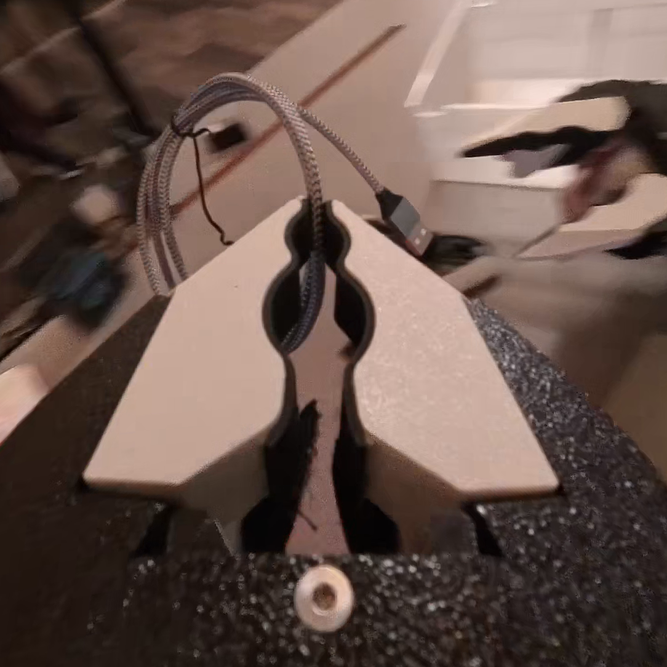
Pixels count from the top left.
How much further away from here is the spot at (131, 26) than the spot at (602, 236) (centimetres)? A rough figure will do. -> 269 cm.
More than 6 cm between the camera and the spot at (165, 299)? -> Yes.
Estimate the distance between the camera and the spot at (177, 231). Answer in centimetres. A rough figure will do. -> 58 cm.
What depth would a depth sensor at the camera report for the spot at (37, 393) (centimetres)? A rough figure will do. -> 49 cm.
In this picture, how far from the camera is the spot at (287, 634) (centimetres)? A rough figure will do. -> 5 cm.
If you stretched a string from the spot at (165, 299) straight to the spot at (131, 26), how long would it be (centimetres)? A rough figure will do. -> 376 cm.
